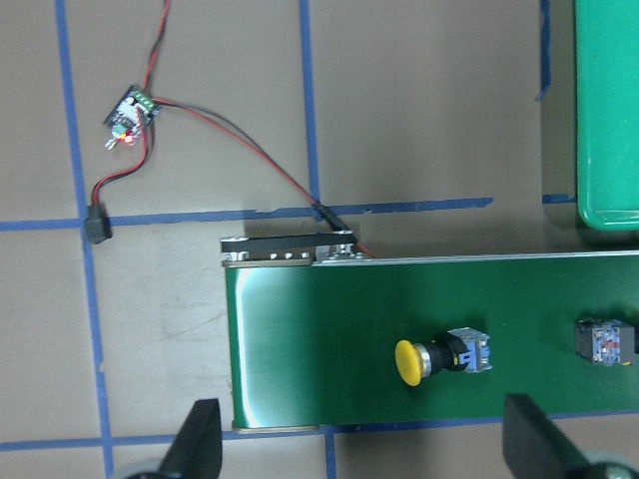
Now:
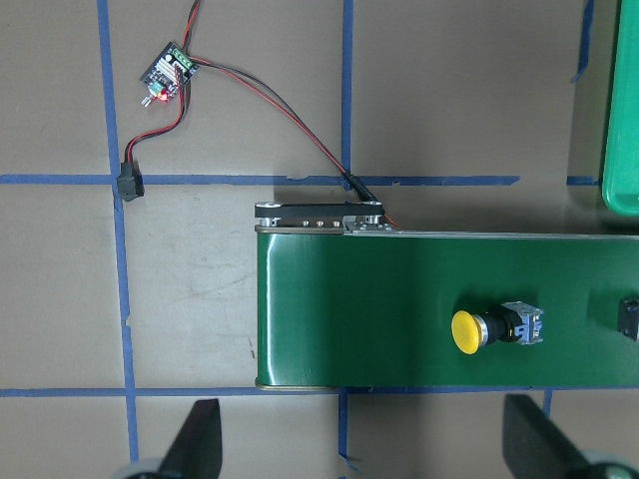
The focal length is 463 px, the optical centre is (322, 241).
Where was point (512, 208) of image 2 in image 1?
[488, 229]
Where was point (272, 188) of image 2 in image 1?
[241, 222]
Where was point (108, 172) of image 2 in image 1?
[76, 215]
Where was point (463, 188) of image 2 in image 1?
[436, 212]
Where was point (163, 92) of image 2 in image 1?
[127, 134]
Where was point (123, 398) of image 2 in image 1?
[99, 449]
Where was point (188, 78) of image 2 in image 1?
[151, 119]
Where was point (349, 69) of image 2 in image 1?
[313, 100]
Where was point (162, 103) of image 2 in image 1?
[127, 145]
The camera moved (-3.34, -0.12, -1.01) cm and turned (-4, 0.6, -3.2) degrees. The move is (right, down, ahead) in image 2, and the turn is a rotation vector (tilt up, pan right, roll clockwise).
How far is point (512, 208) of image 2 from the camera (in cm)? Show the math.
Same point in image 1: (488, 229)
Lens distortion: small
With the camera's turn undone = (488, 229) rotated by (4, -0.6, 3.2) degrees = (484, 206)
Disparity in x = 484 - 512 = -28 px
Pixels from centre = 484 - 322 = 162 px
Depth = (focal length · move right - pixels from centre · move ahead) / disparity = (463 · (-3.34) - 162 · (-1.01)) / (-28) = (-1546.42 - (-163.62)) / (-28) = -1382.8 / (-28) = 49.4 cm
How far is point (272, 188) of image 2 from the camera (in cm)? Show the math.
Same point in image 1: (241, 222)
Lens distortion: small
With the camera's turn undone = (241, 222) rotated by (4, -0.6, 3.2) degrees = (238, 185)
Disparity in x = 238 - 272 = -34 px
Pixels from centre = 238 - 322 = -84 px
Depth = (focal length · move right - pixels from centre · move ahead) / disparity = (463 · (-3.34) - (-84) · (-1.01)) / (-34) = (-1546.42 - 84.84) / (-34) = -1631.26 / (-34) = 48.0 cm
